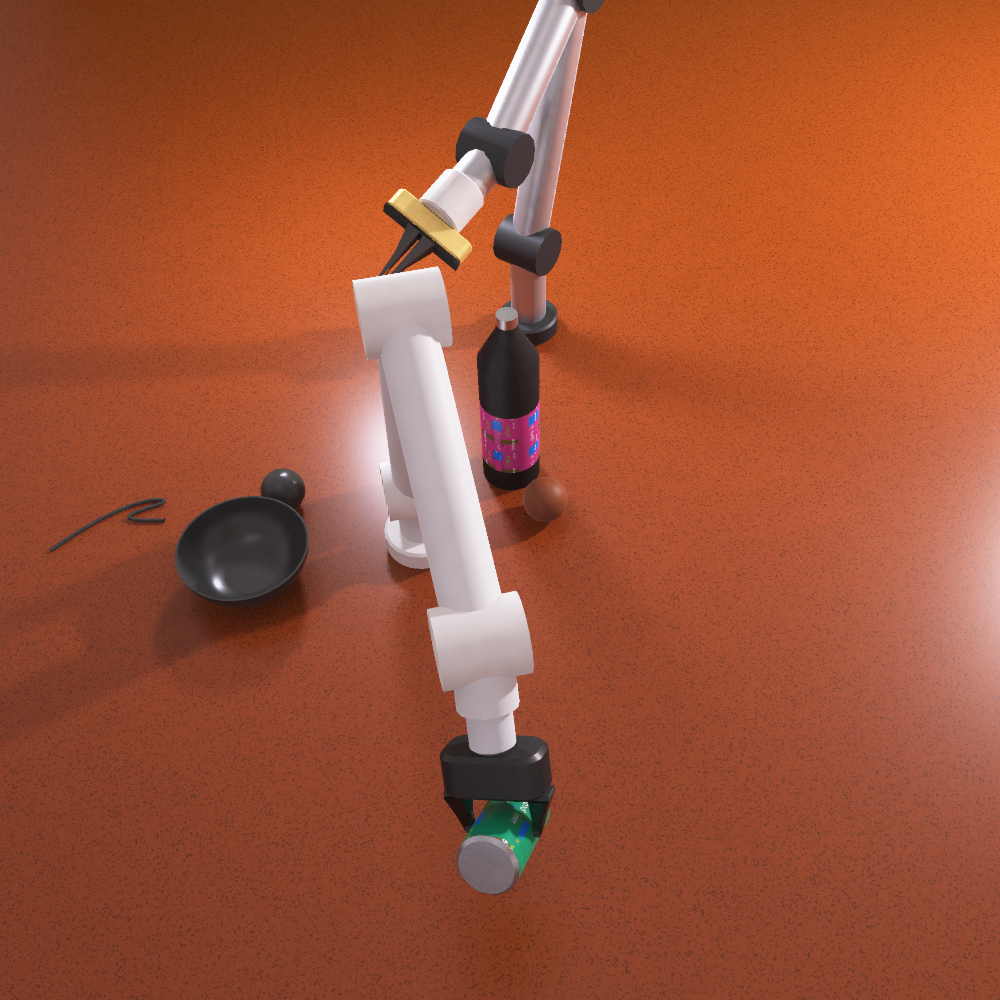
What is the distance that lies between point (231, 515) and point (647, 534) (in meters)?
0.615

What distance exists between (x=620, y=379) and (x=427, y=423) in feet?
2.627

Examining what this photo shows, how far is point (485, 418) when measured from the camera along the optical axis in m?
1.583

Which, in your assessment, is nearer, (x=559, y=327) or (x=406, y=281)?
(x=406, y=281)

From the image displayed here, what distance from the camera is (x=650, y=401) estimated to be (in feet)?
5.886

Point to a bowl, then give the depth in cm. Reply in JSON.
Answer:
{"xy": [242, 551], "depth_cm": 160.8}

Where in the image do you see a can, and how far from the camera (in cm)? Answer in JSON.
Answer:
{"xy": [497, 847], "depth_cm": 106.3}

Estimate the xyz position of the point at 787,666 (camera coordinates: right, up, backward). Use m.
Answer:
(0.385, -0.223, -1.459)

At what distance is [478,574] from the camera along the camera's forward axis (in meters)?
1.064

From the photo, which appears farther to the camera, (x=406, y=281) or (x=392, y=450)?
(x=392, y=450)

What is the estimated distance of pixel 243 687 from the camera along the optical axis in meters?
1.463

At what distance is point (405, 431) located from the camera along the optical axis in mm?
1099

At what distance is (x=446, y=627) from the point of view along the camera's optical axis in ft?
3.423

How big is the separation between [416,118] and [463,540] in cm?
158.9

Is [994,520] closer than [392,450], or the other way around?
[392,450]

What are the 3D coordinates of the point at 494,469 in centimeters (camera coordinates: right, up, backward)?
(-0.8, 4.6, -165.3)

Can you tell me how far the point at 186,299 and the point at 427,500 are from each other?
111.4 cm

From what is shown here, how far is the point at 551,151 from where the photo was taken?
1671 mm

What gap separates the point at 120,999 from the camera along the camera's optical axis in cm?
120.7
